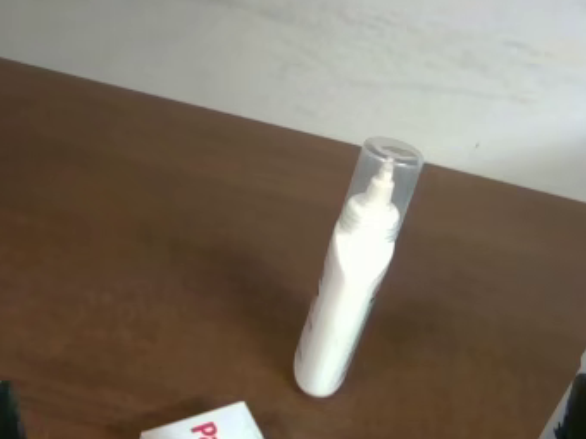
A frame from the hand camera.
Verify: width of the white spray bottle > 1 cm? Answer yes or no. yes
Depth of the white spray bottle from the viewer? 25.6 cm
